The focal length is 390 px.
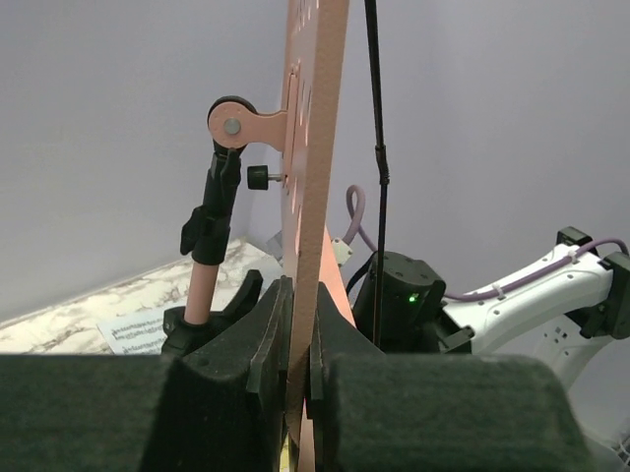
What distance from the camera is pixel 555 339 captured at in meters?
0.49

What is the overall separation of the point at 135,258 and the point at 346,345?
0.86 m

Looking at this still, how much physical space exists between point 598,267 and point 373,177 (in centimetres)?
58.4

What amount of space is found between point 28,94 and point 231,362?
656 mm

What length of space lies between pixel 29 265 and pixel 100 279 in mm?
152

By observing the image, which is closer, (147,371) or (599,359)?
(147,371)

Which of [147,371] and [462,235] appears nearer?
[147,371]

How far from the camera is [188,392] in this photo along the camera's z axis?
0.04 meters

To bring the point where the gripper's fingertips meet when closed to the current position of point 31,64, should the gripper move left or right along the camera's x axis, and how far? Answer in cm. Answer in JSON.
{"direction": "left", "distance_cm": 39.2}

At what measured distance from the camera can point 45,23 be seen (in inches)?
20.57

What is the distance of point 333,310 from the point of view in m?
0.11

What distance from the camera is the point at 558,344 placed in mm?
489

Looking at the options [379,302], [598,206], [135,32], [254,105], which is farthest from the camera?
[254,105]

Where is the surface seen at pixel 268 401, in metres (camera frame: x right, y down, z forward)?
(-0.008, 0.027, 0.065)

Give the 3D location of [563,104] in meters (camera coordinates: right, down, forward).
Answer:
(0.447, -0.249, 0.695)

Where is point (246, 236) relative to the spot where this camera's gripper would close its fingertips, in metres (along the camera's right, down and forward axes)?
(-0.212, -0.032, 1.027)

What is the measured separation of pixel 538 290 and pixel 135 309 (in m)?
0.70

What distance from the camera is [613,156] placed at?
678mm

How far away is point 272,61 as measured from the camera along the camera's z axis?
0.94m

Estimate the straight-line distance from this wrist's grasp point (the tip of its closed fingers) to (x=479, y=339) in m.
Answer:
0.30

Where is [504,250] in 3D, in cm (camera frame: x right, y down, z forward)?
(39.6, 2.0, 81.6)

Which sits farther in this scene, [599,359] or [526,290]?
[599,359]

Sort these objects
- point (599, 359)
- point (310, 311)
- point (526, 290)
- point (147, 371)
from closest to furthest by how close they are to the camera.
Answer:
point (147, 371) → point (310, 311) → point (526, 290) → point (599, 359)

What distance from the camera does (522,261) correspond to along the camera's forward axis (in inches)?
31.63

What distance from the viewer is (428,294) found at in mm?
337

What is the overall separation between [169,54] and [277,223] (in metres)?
0.54

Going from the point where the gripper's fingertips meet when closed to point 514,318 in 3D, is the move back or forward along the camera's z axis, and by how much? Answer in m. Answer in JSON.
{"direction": "forward", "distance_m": 0.250}
